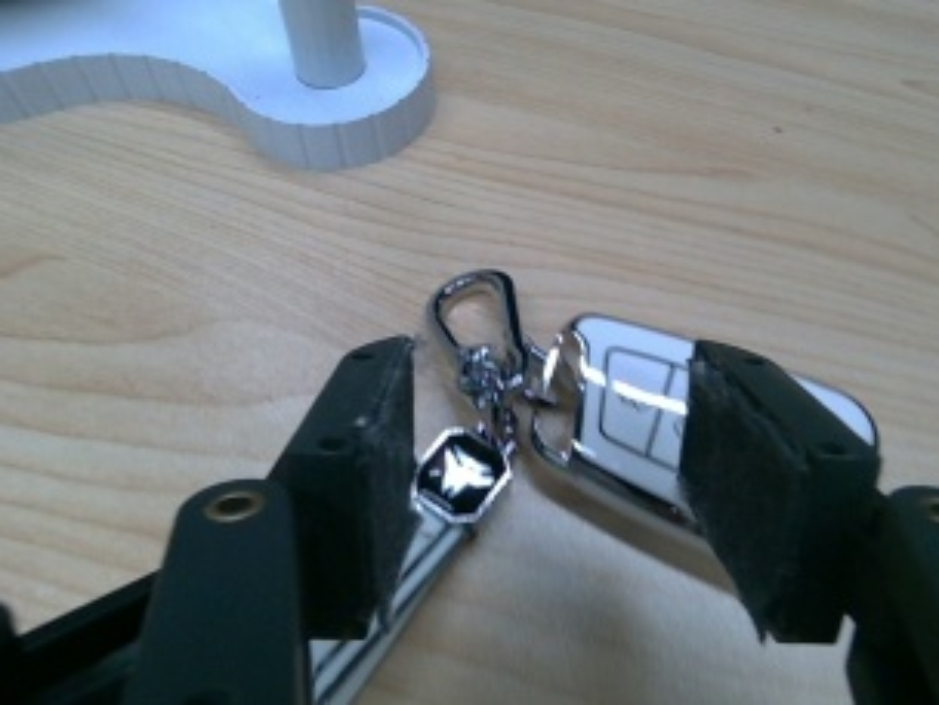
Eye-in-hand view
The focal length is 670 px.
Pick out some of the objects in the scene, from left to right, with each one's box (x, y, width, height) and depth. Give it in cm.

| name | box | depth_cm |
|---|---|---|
| metal keychain | [414, 269, 117, 257] | 13.2 |
| silver car key fob | [531, 315, 346, 269] | 13.4 |

